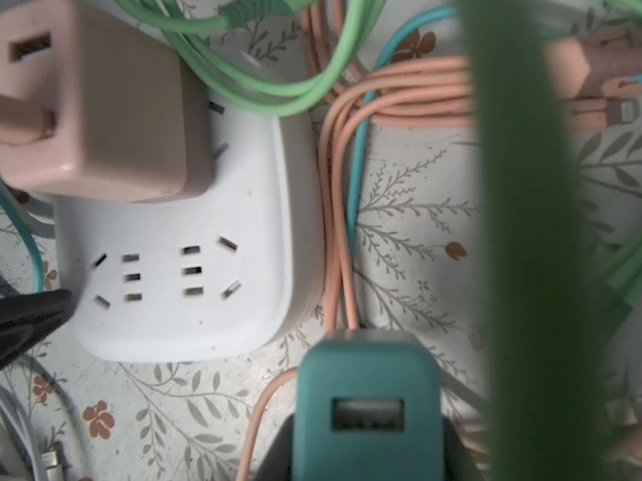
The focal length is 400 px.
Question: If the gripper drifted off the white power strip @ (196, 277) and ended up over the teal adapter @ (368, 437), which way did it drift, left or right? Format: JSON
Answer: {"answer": "right"}

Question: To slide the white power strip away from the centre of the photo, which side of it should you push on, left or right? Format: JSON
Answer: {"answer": "right"}

